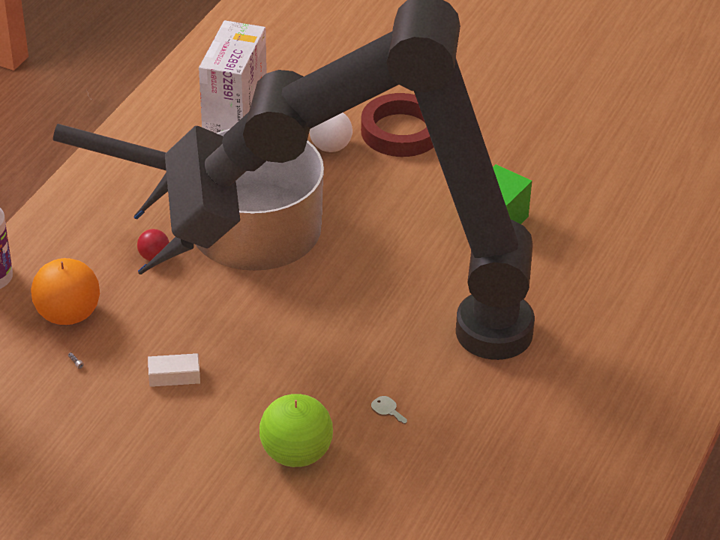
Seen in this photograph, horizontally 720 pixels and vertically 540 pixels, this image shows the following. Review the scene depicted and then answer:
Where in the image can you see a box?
(231, 74)

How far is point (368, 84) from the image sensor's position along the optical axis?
1.942 metres

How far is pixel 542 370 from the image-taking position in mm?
2158

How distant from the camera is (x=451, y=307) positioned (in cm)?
223.4

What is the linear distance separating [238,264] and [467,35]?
0.586 metres

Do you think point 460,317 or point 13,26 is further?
point 13,26

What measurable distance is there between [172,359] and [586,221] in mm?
575

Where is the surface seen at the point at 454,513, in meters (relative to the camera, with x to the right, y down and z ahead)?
(0.101, 0.262, 1.997)

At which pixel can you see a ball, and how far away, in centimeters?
(332,133), 241.1 centimeters

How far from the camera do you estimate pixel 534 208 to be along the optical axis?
93.43 inches

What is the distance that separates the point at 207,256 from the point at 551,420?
487 millimetres

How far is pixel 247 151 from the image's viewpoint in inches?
79.66

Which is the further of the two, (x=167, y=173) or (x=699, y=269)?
(x=699, y=269)

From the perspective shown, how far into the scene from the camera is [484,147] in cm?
201.0

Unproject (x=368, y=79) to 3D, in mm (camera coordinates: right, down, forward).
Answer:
(9, -199, 1939)

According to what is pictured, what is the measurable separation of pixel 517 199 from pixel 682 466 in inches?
16.85

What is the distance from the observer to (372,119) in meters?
2.465

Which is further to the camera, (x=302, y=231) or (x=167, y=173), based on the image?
(x=302, y=231)

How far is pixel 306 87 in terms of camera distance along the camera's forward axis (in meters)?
1.972
